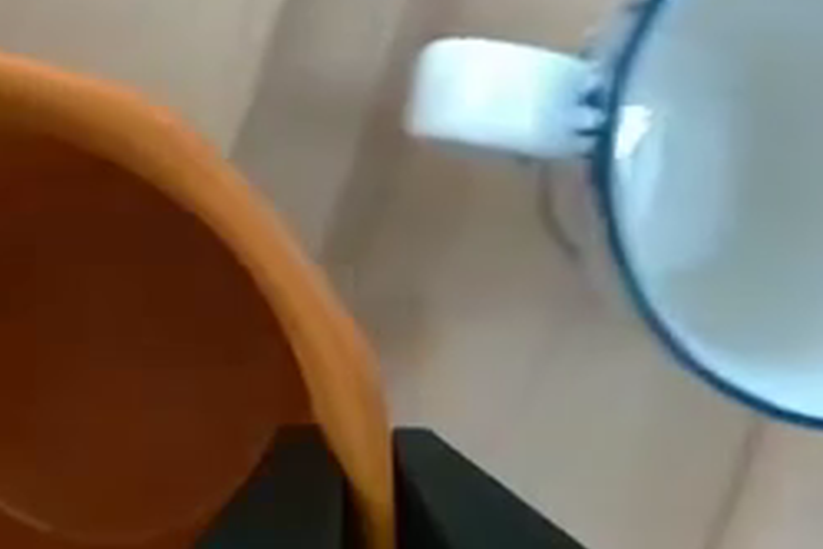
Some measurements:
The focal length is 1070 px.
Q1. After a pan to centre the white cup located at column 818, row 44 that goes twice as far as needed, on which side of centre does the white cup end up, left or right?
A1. left

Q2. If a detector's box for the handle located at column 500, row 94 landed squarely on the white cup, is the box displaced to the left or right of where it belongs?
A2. right

